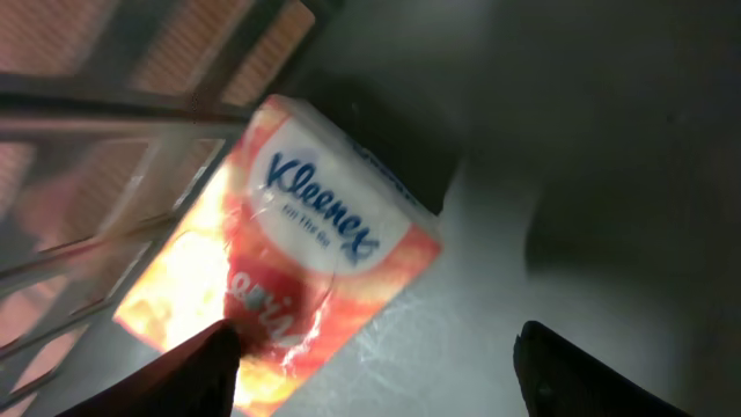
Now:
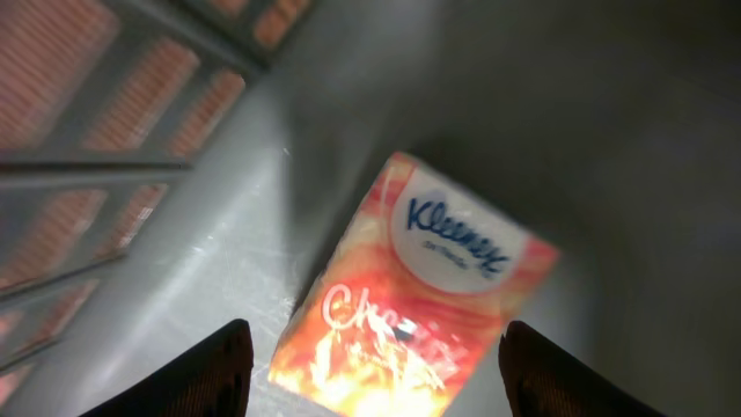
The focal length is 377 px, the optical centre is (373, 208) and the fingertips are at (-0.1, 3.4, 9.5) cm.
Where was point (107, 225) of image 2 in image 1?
[159, 183]
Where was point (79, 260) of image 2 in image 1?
[130, 221]
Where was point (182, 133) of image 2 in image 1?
[243, 78]
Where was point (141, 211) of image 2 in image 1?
[198, 169]
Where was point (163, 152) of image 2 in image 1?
[223, 102]
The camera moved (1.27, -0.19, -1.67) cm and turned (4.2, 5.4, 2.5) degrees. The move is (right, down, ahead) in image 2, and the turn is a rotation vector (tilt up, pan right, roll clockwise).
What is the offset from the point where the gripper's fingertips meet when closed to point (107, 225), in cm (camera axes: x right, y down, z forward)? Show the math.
In image 1: (159, 183)
Lens distortion: small
With the camera's turn undone = (159, 183) rotated by (-4.2, -5.4, -2.5) degrees = (109, 221)
Disparity in y = 221 - 225 = -4 px, too small to triangulate
Estimated depth ≈ 9.9 cm
Right of the camera = (x - centre x) * depth / focal length = (107 - 373) * 9.9 / 377 = -7.0 cm
Down from the camera = (y - centre y) * depth / focal length = (225 - 208) * 9.9 / 377 = 0.4 cm
Offset = (right, down, depth) - fingertips = (-7.0, 0.4, 9.9) - (-0.1, 3.4, 9.5) = (-6.9, -3.0, 0.4) cm
Between the fingers? no
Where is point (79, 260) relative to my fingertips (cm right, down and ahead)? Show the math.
In image 1: (130, 221)
Lens distortion: small
With the camera's turn undone = (130, 221) rotated by (-4.2, -5.4, -2.5) degrees = (76, 263)
Disparity in x = 76 - 79 = -3 px, too small to triangulate
Estimated depth ≈ 9.9 cm
Right of the camera ≈ -7.9 cm
Down from the camera ≈ 1.4 cm
Offset = (right, down, depth) - fingertips = (-7.9, 1.4, 9.9) - (-0.1, 3.4, 9.5) = (-7.8, -2.0, 0.4) cm
Between the fingers? no
